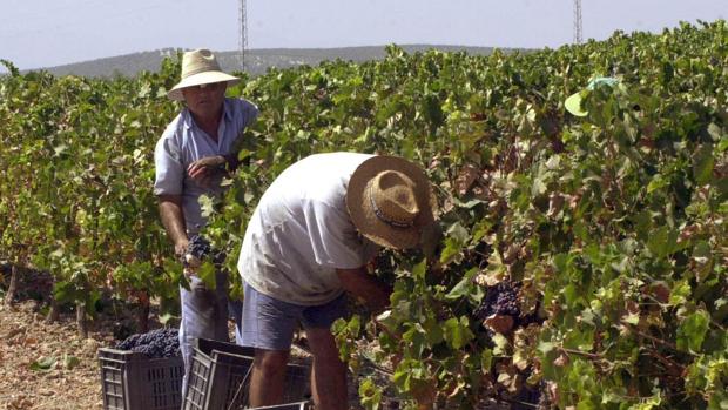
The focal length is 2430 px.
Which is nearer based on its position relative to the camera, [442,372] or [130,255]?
[442,372]

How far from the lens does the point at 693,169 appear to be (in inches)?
240

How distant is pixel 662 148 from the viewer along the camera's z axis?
658 cm

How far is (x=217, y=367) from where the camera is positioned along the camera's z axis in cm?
867

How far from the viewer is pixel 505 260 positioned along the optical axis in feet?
23.8

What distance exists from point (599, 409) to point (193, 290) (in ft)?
16.7

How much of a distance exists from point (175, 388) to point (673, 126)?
13.7ft

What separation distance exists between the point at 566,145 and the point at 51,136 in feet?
28.8

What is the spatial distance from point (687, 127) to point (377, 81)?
26.0 feet

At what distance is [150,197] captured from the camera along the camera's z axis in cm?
1237

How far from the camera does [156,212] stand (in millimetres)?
12438

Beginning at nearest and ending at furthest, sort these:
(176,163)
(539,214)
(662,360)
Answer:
1. (662,360)
2. (539,214)
3. (176,163)

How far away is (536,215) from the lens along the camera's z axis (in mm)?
6933

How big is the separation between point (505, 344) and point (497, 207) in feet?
2.00

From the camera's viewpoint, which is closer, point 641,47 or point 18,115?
point 18,115

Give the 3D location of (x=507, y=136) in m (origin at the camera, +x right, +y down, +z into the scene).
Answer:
(0.49, -0.23, 8.27)

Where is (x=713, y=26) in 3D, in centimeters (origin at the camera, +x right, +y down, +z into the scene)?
(445, -227, 3091)

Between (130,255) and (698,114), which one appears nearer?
(698,114)

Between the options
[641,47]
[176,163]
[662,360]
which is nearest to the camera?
[662,360]

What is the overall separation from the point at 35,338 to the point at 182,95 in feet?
16.9

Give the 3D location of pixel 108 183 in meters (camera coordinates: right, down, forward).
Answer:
(-1.39, -0.11, 13.17)

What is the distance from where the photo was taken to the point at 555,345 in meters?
6.14

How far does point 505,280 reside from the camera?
735 cm
